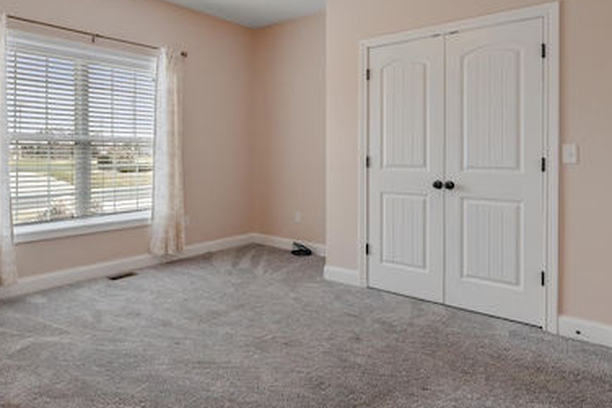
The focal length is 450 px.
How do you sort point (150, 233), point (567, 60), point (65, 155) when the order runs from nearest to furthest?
point (567, 60) → point (65, 155) → point (150, 233)

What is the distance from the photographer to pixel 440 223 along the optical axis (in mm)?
3781

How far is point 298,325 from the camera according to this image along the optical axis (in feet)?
10.5

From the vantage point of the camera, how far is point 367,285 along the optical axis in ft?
13.7

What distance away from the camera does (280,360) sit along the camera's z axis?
267cm

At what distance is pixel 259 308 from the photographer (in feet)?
11.4

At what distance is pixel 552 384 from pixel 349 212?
77.7 inches

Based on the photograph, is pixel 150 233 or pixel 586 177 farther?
pixel 150 233

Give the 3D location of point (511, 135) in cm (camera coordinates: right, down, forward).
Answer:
(140, -50, 343)

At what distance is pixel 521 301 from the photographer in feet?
11.5

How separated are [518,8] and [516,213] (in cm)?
142

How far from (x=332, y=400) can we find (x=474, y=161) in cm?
212

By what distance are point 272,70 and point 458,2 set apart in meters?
2.56

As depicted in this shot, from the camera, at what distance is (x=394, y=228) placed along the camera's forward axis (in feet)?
13.1

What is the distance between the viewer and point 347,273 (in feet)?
14.0

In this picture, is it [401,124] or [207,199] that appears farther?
[207,199]

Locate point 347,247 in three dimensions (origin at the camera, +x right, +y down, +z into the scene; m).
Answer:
(0.33, 0.38, 4.26)

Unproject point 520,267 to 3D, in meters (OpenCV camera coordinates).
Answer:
(1.42, 0.41, 3.49)

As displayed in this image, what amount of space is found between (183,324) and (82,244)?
1.54 meters

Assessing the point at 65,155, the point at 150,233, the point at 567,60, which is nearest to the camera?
the point at 567,60

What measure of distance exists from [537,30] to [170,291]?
334 cm

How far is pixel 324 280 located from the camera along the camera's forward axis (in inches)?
170

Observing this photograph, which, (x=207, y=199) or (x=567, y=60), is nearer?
(x=567, y=60)
